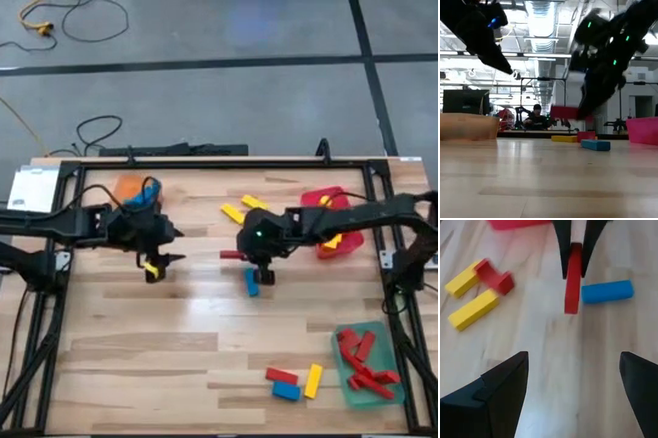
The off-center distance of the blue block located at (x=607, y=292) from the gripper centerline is sixty-three millimetres right.
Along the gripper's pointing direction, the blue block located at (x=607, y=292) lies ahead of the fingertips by two hundred nine millimetres.
